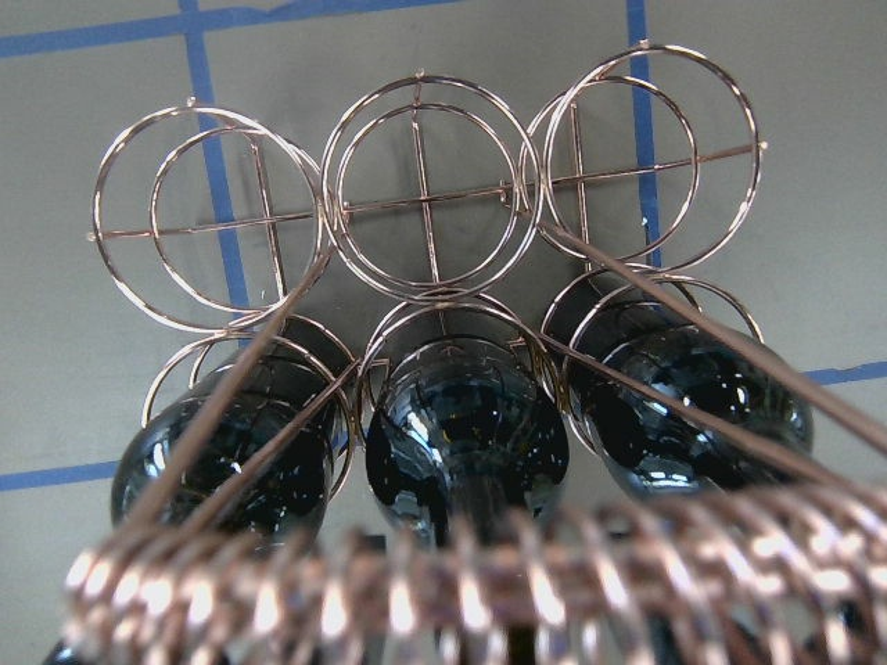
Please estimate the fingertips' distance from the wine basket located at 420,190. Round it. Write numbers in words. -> Nine inches.
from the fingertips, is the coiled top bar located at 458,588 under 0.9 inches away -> No.
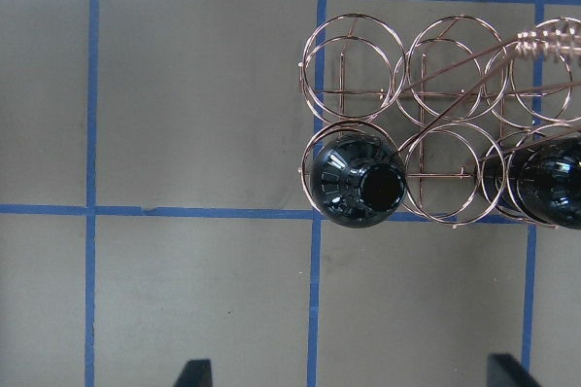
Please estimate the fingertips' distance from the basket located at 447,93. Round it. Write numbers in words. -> Fifteen inches.
